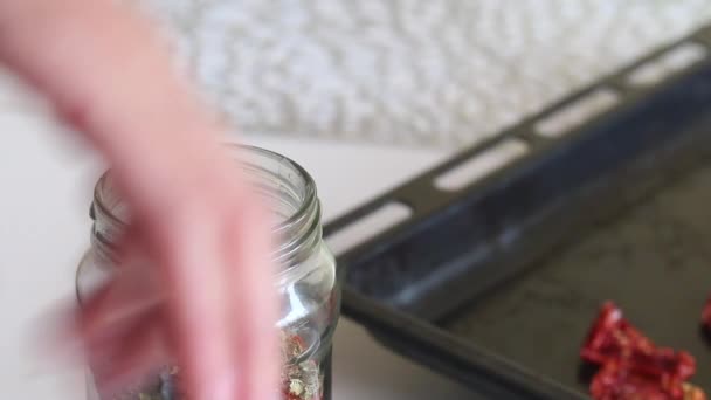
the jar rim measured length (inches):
2.6
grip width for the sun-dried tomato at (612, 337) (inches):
0.9
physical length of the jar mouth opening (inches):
2.7
